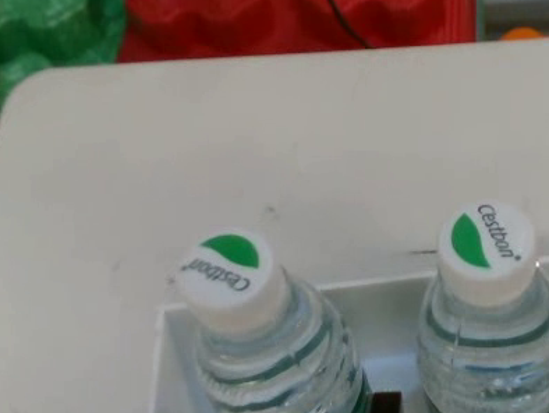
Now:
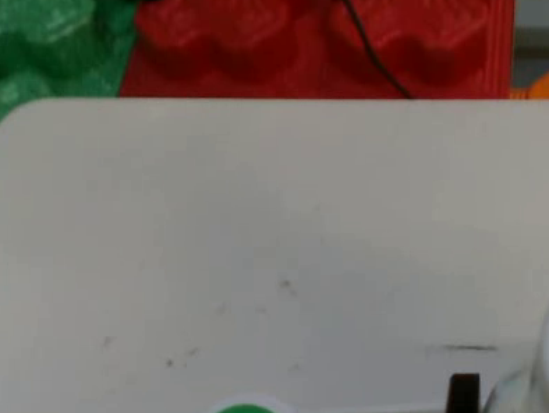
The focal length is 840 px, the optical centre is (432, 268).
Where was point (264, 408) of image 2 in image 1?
[240, 236]
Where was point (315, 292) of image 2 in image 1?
[295, 217]
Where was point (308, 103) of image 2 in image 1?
[282, 59]
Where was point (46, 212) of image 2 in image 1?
[57, 165]
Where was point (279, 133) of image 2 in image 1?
[258, 86]
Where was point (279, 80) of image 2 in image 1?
[259, 49]
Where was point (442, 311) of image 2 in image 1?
[406, 225]
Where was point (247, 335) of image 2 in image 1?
hidden
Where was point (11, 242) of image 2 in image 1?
[29, 192]
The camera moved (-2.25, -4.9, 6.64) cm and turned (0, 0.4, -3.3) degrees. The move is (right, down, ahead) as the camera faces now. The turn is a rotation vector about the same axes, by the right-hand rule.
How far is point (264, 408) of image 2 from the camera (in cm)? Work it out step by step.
In image 1: (240, 236)
Lens distortion: small
With the camera's turn undone = (240, 236) rotated by (0, -0.4, 3.3) degrees = (236, 225)
Disparity in y = 225 − 408 = -183 px
Pixels from centre = 225 − 268 = -43 px
Depth = (focal length × move down − pixels from centre × move ahead) ÷ disparity = (840 × (-4.9) − (-43) × 6.64) ÷ (-183) = (-4116 − (-285.52)) ÷ (-183) = -3830.48 ÷ (-183) = 20.9 cm
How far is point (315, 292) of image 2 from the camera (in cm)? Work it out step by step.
In image 1: (295, 217)
Lens distortion: small
With the camera's turn undone = (295, 217) rotated by (0, -0.4, 3.3) degrees = (292, 209)
Disparity in y = 209 − 292 = -83 px
Pixels from centre = 209 − 268 = -59 px
Depth = (focal length × move down − pixels from centre × move ahead) ÷ disparity = (840 × (-4.9) − (-59) × 6.64) ÷ (-83) = (-4116 − (-391.76)) ÷ (-83) = -3724.24 ÷ (-83) = 44.9 cm
